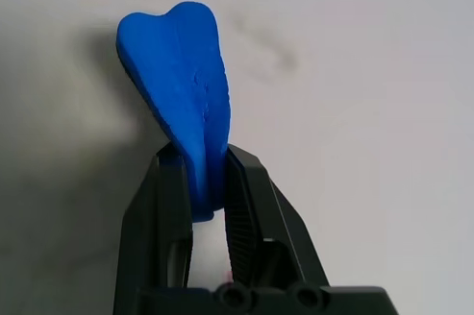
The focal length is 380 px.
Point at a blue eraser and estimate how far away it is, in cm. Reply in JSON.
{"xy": [168, 51], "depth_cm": 12.5}
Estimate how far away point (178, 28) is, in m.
0.127
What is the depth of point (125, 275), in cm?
7.7
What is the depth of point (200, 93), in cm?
12.7
